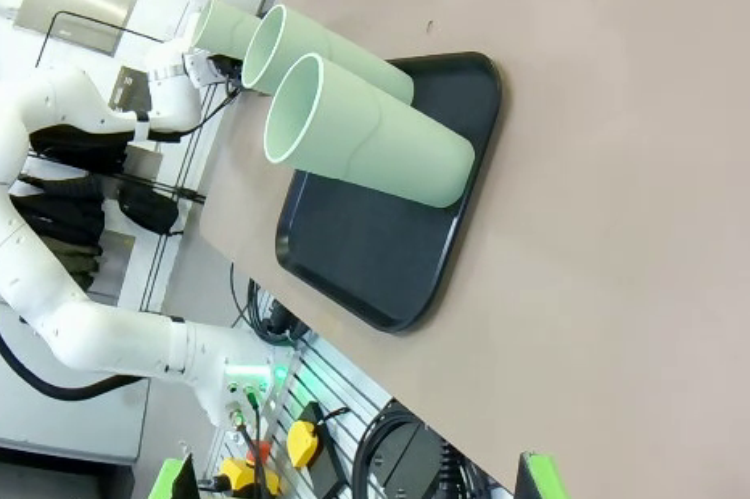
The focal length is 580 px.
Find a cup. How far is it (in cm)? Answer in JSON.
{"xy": [333, 127], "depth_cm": 39.0}
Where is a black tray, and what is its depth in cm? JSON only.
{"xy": [369, 248], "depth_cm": 58.2}
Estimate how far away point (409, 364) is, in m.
0.494
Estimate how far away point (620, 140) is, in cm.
34.9
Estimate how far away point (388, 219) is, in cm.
56.2
